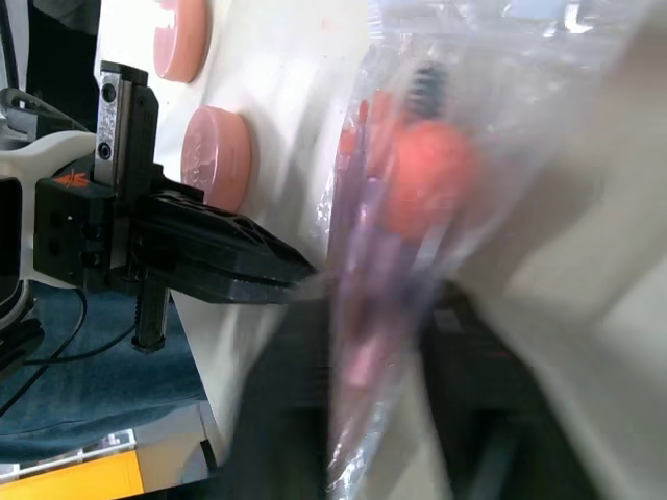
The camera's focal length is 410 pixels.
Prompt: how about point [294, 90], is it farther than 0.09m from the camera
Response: Yes.

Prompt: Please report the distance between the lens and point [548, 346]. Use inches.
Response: ~3.3in.

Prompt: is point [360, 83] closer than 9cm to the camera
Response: No.

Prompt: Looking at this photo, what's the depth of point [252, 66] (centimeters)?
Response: ~19.7cm.

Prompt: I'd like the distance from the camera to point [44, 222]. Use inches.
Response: ~5.4in.

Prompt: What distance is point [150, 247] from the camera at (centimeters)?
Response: ~14.5cm.

